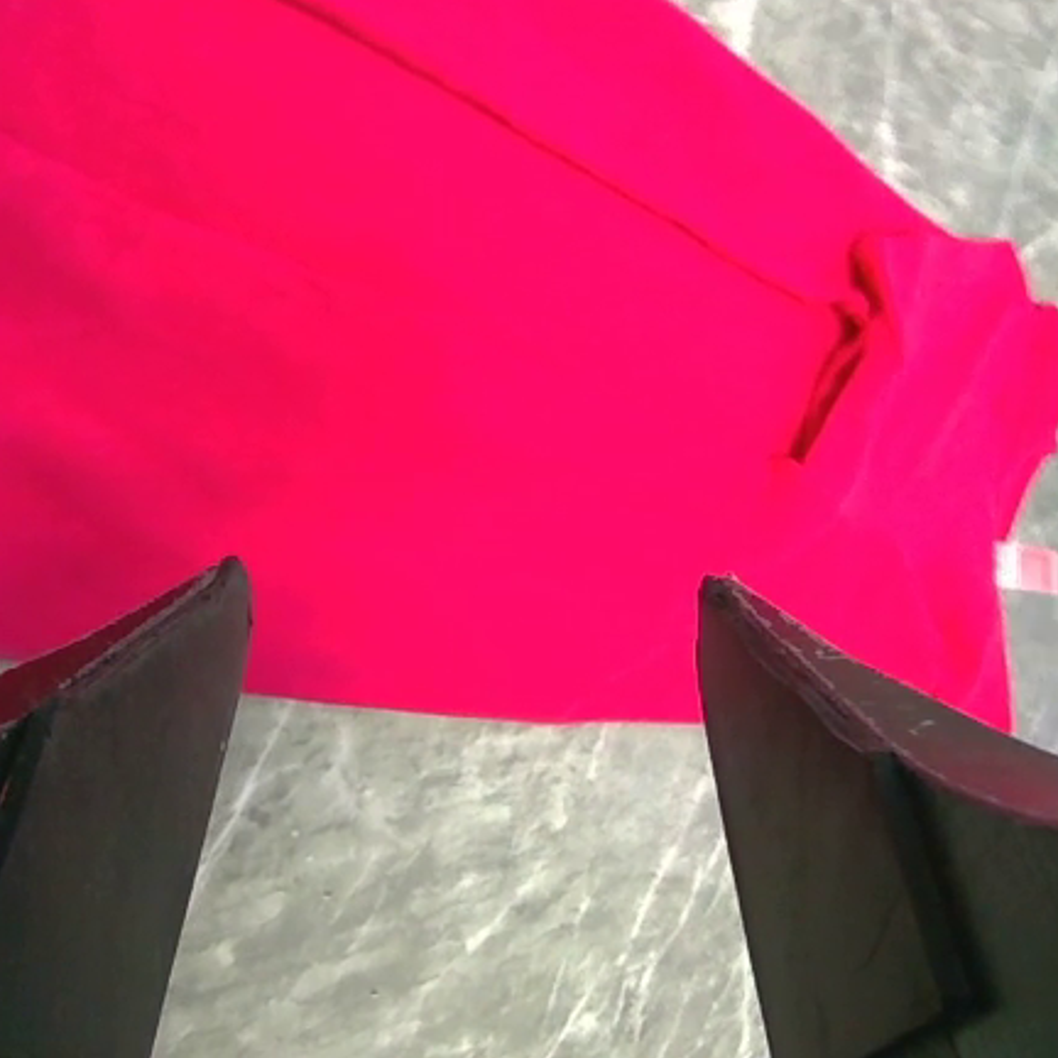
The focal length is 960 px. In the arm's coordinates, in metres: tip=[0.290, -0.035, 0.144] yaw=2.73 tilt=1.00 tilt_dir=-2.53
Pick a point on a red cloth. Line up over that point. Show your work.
Red cloth: pixel (334, 238)
Where the gripper would land: (172, 512)
Error right in the image ≈ 0.047 m
Error up in the image ≈ 0.075 m
Image right, in the arm's axes = (cos(yaw), sin(yaw)) = (cos(2.73), sin(2.73)) = (-0.916, 0.400)
Image up, in the arm's axes = (-sin(yaw), cos(yaw)) = (-0.400, -0.916)
Move = error right × image right + error up × image up = 0.047 × (-0.916, 0.400) + 0.075 × (-0.400, -0.916) = (-0.073, -0.050) m
Goal = tip + move = (0.290, -0.035) + (-0.073, -0.050) = (0.217, -0.085) m
Distance to move = √((-0.073)² + (-0.050)²) = 0.088 m
Lined up already (within 0.02 m)? 0.088 ≥ 0.02, so no
